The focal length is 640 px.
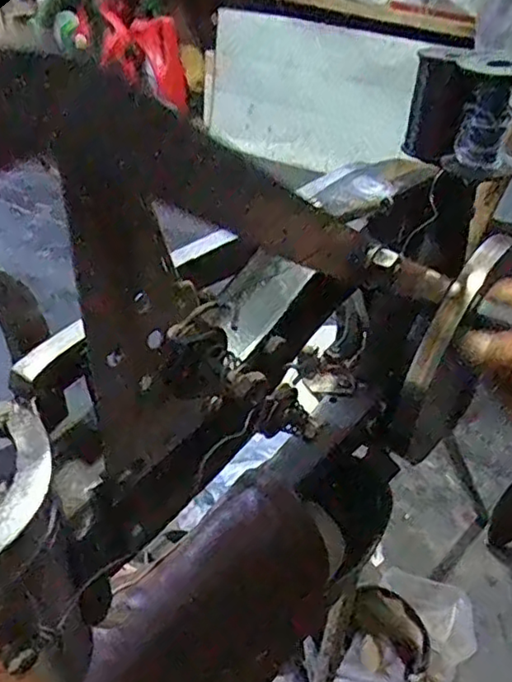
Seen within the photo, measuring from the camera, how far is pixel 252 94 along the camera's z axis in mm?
1620

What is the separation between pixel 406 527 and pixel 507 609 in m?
0.163

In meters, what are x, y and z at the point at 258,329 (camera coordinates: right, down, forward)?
(0.001, -0.004, 0.245)

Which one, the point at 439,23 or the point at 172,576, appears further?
the point at 439,23

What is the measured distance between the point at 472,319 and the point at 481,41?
772 millimetres

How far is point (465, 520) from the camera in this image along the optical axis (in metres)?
0.963

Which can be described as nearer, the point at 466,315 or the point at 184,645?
the point at 184,645

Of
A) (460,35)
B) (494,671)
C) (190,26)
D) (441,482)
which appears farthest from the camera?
(190,26)

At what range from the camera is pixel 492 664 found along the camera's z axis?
30.18 inches

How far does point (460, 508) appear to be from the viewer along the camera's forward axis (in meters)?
0.973

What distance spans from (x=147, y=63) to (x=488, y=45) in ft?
3.078

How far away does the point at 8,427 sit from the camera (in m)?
0.166

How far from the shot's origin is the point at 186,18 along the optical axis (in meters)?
1.546

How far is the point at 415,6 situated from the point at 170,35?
0.609m

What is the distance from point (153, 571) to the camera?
331 mm

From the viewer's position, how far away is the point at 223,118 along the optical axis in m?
1.691

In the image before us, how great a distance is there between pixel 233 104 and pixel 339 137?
0.285 metres

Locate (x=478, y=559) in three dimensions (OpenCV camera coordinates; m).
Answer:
(0.308, 0.304, 0.884)

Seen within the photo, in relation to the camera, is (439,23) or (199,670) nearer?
(199,670)

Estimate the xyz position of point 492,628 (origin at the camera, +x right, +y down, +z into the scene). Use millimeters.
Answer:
(299, 364, 805)

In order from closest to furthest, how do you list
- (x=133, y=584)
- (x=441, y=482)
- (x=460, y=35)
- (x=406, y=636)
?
(x=133, y=584), (x=406, y=636), (x=441, y=482), (x=460, y=35)

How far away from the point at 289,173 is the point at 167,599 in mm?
1423

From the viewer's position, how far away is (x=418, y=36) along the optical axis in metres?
1.353
